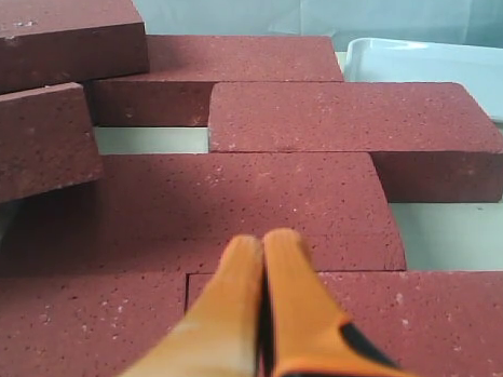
Measured at the fingertips, my distance to the brick at column 437, row 150 is 31.4 cm.
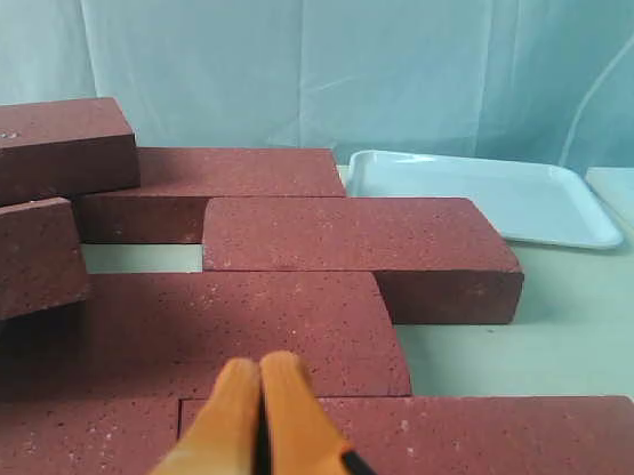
Measured at the fingertips, my distance to the brick at column 444, row 268 is 31.5 cm.
